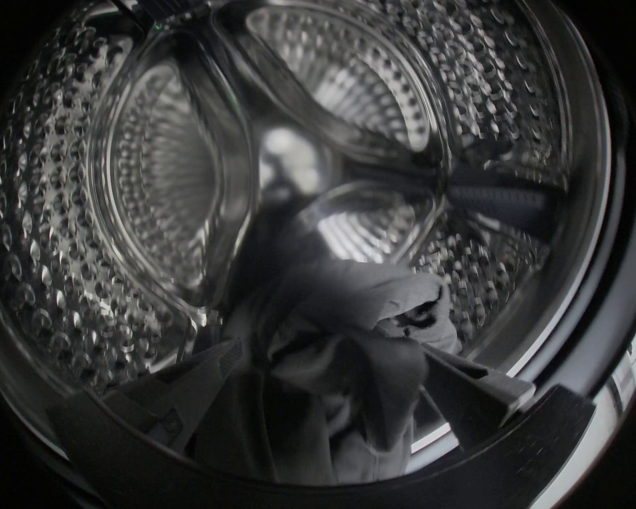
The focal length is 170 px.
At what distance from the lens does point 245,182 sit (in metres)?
0.154

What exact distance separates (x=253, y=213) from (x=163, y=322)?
199 mm

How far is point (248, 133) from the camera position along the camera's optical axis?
131 millimetres

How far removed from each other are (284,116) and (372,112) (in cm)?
11.1

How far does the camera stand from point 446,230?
0.775 ft

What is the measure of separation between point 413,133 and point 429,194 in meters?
0.097

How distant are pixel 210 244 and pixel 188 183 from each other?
7.1 centimetres

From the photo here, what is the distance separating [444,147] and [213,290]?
1.323ft

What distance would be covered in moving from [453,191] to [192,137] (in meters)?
0.335

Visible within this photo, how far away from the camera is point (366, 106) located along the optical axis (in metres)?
0.157

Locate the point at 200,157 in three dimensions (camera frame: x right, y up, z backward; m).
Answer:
(-0.114, 0.094, -0.135)

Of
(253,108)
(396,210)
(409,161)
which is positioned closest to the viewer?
(253,108)

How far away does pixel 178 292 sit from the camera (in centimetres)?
20.0

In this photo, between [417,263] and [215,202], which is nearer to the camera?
[215,202]

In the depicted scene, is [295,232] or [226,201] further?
[295,232]

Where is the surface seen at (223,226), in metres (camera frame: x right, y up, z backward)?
(-0.100, 0.030, -0.171)

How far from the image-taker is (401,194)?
0.739 feet

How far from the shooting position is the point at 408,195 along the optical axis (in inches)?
9.07

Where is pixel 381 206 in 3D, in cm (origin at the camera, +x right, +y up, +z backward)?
(8.9, 6.6, -22.5)

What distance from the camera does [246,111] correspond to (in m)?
0.121

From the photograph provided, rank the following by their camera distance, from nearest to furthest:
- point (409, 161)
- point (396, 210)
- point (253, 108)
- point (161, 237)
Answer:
point (253, 108)
point (161, 237)
point (409, 161)
point (396, 210)

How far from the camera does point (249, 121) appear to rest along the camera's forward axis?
4.95 inches

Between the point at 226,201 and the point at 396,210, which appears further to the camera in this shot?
the point at 396,210
